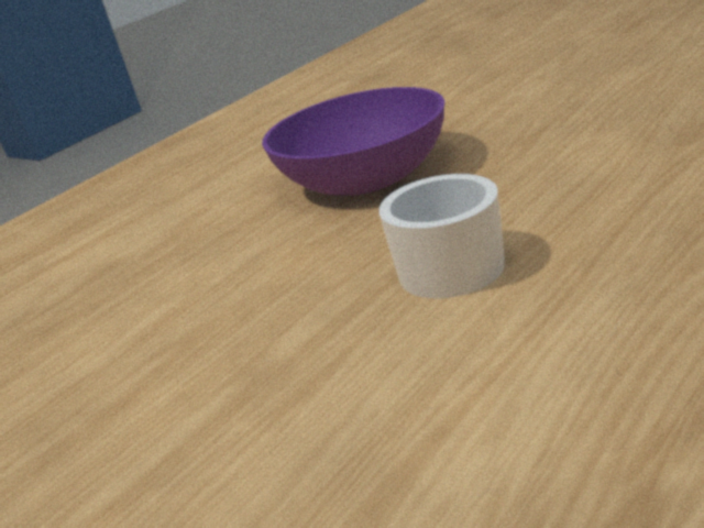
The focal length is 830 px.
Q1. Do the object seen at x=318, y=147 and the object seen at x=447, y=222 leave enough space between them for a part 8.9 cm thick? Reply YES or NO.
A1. NO

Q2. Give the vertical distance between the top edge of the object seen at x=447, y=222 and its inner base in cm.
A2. 2.9

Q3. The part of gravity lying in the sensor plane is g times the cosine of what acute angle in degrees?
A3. 27

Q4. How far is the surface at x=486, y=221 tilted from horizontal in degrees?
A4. 88

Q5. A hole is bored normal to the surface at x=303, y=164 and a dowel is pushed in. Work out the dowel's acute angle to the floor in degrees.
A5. 10

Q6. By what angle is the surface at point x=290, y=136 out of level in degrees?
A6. 68

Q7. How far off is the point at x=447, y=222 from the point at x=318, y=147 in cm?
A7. 20.4

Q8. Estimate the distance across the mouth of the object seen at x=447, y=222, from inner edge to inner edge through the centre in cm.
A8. 4.3

